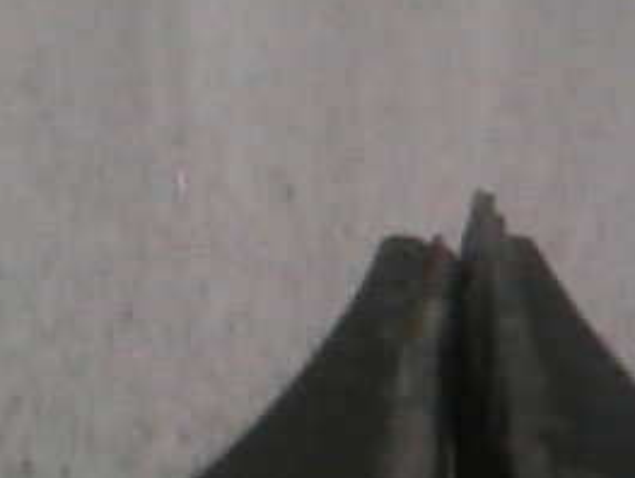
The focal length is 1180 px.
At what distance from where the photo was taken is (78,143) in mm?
447

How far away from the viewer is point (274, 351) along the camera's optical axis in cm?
32.4

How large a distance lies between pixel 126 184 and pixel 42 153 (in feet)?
0.140

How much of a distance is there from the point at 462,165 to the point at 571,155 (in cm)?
4.6

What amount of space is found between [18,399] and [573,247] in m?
0.175

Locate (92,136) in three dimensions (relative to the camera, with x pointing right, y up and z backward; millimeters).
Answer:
(-83, 39, -455)

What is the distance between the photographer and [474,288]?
113 mm

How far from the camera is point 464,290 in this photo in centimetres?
11.7

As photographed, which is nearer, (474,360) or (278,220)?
(474,360)

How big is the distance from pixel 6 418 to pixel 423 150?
204 millimetres

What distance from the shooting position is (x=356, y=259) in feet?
1.217

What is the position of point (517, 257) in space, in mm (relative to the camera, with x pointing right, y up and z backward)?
(19, -2, -113)

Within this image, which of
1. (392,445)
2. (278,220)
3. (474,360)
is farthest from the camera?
(278,220)

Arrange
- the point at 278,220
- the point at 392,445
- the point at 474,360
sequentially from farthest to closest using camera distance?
1. the point at 278,220
2. the point at 474,360
3. the point at 392,445

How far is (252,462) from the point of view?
0.263 feet

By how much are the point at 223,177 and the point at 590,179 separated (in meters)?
0.133

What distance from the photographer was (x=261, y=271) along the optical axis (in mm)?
363

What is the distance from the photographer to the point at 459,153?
1.479ft

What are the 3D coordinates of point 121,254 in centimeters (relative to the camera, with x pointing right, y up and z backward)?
(-5.8, -0.4, -37.1)

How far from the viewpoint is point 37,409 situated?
0.987ft
